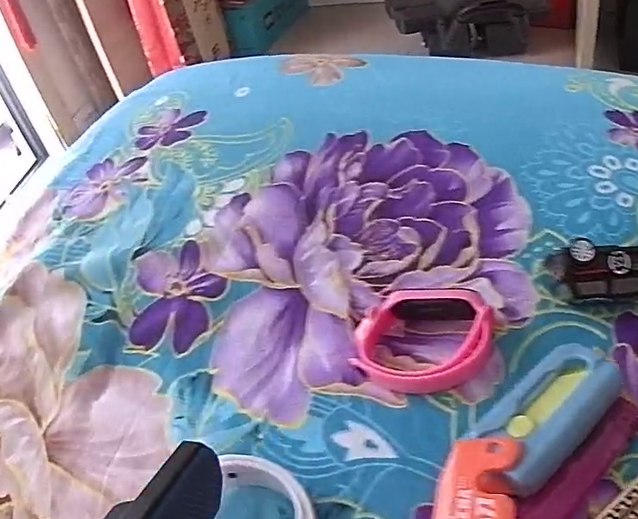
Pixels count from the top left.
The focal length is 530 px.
What depth does the camera see the spot at (185, 404) at?
(1) 256 millimetres
(2) 122 millimetres
(1)

Tell me how far into the scene the spot at (447, 138) sits, measured from the camera.
(1) 340 millimetres
(2) 564 millimetres
(1)

camera to the spot at (428, 473) longer than camera to the spot at (603, 139)?
(1) Yes
(2) No
(2)

is the spot at (160, 233) behind the spot at (289, 33) depth-wise
(1) Yes
(2) No
(2)

Roughly how far is the spot at (603, 139) from the spot at (428, 473) in the actual scene?
(1) 241 millimetres
(2) 398 millimetres
(1)

If I drew a straight line from the spot at (160, 233) to the spot at (319, 235), how long would it be?
(1) 112 millimetres
(2) 180 millimetres
(1)

In this photo, does the spot at (319, 235) lie less than 640 millimetres from the point the shot was taken from?
(1) Yes
(2) No
(1)

